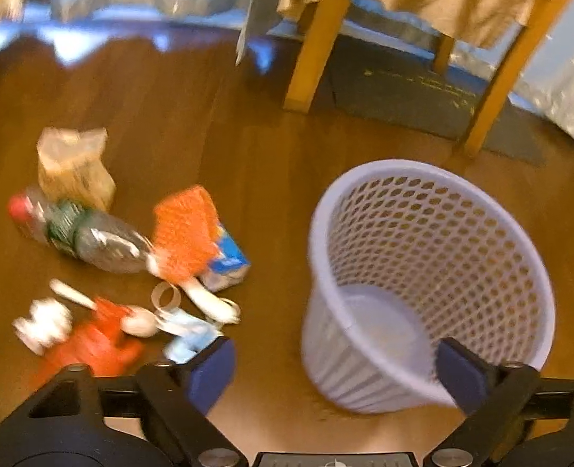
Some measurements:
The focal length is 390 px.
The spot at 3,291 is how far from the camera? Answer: Approximately 40.7 cm
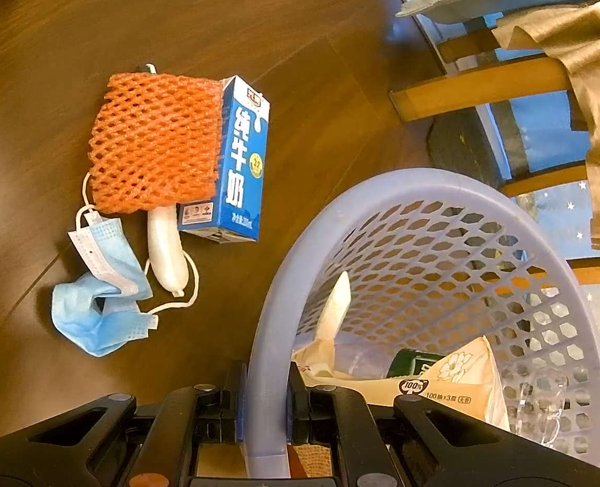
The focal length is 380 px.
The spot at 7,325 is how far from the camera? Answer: Approximately 17.2 cm
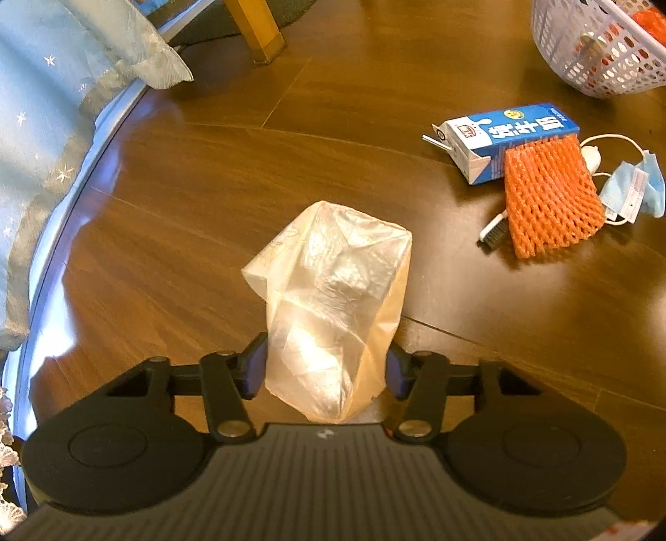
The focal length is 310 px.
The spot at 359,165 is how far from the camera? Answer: Approximately 27.4 cm
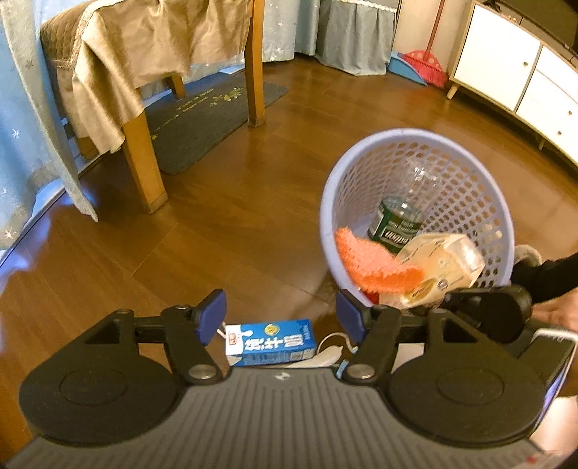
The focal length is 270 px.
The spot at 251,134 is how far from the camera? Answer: Approximately 67.5 cm
